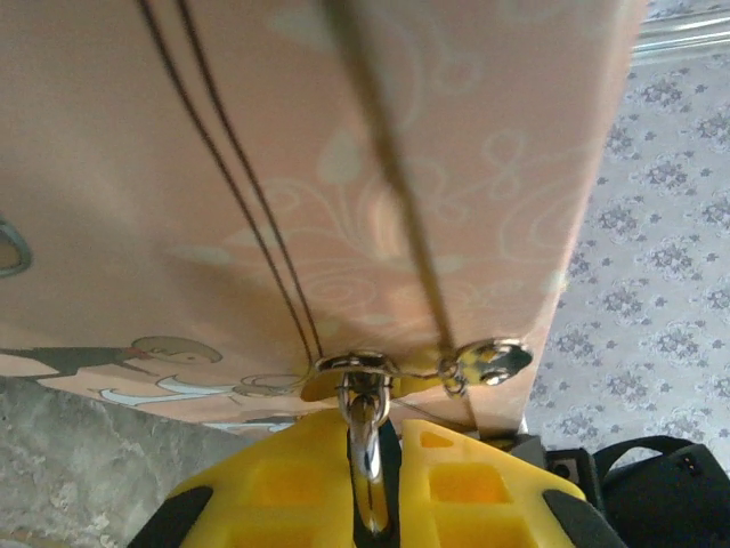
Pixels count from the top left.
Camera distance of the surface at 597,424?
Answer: 62.1 centimeters
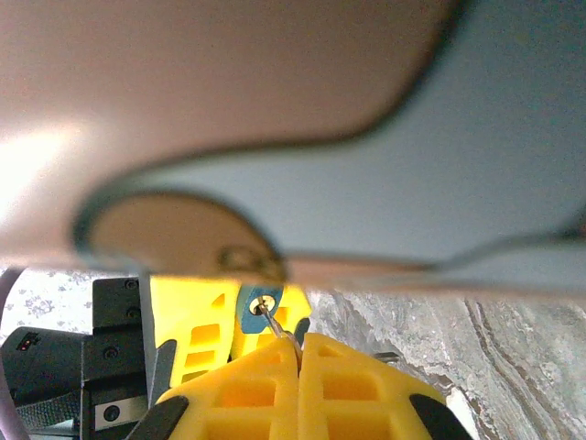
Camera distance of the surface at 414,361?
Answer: 18.2 centimeters
